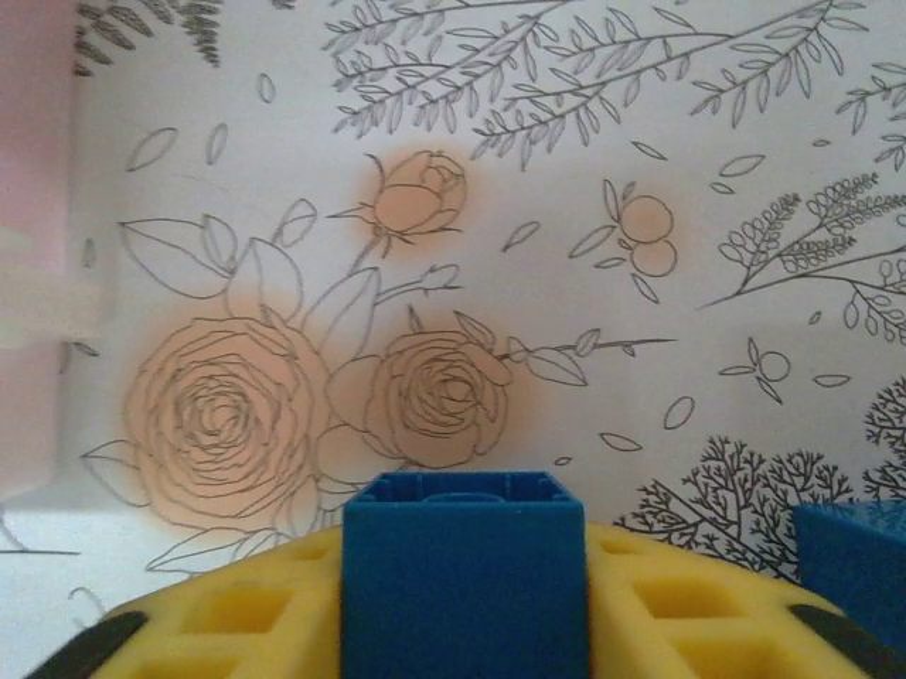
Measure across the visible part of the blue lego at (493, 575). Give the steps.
Physical span ≈ 3.2 cm
Edge pixels: (341, 575), (586, 575)
Apparent span = 586 - 341 = 245 px
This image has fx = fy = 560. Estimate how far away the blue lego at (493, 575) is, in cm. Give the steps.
Depth = focal length * physical span / apparent span = 560 * 3.2 / 245 = 7.3 cm
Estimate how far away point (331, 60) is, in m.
0.113
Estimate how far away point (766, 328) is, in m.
0.104
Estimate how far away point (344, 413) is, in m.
0.105
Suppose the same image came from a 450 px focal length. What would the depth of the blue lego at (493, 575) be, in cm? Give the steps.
Depth = focal length * physical span / apparent span = 450 * 3.2 / 245 = 5.9 cm
